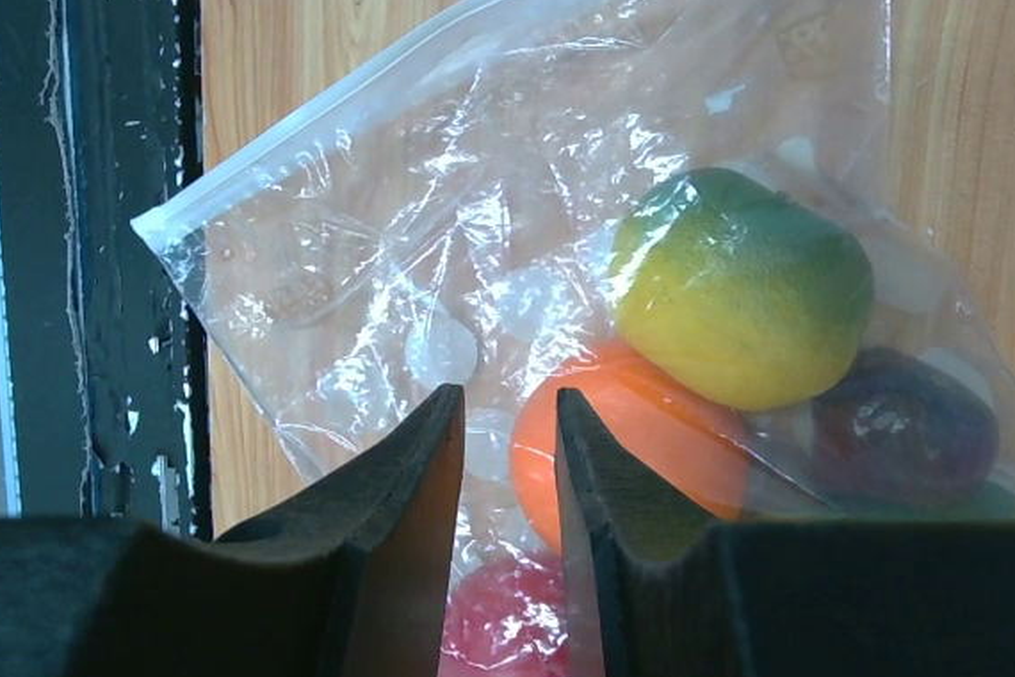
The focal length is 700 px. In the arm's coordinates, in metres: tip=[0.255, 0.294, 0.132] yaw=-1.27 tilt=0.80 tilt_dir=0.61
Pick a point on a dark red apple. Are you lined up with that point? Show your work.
Dark red apple: at (905, 435)
Going straight down, the gripper lands at: (611, 333)
Gap right in the image ≈ 0.092 m
Gap up in the image ≈ -0.019 m
Image right, in the arm's axes = (cos(yaw), sin(yaw)) = (cos(-1.27), sin(-1.27)) = (0.296, -0.955)
Image up, in the arm's axes = (-sin(yaw), cos(yaw)) = (0.955, 0.296)
Move = gap right × image right + gap up × image up = 0.092 × (0.296, -0.955) + (-0.019) × (0.955, 0.296) = (0.009, -0.093) m
Target = tip + move = (0.255, 0.294) + (0.009, -0.093) = (0.264, 0.201) m
Distance to move = √(0.009² + (-0.093)²) = 0.093 m
Lined up (within 0.02 m)? 0.093 ≥ 0.02, so no
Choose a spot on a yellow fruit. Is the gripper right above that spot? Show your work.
Yellow fruit: at (747, 291)
Going straight down, the gripper lands at: (611, 333)
Gap right in the image ≈ 0.048 m
Gap up in the image ≈ 0.023 m
Image right, in the arm's axes = (cos(yaw), sin(yaw)) = (cos(-1.27), sin(-1.27)) = (0.296, -0.955)
Image up, in the arm's axes = (-sin(yaw), cos(yaw)) = (0.955, 0.296)
Move = gap right × image right + gap up × image up = 0.048 × (0.296, -0.955) + 0.023 × (0.955, 0.296) = (0.036, -0.039) m
Target = tip + move = (0.255, 0.294) + (0.036, -0.039) = (0.291, 0.255) m
Distance to move = √(0.036² + (-0.039)²) = 0.053 m
Lined up (within 0.02 m)? 0.053 ≥ 0.02, so no
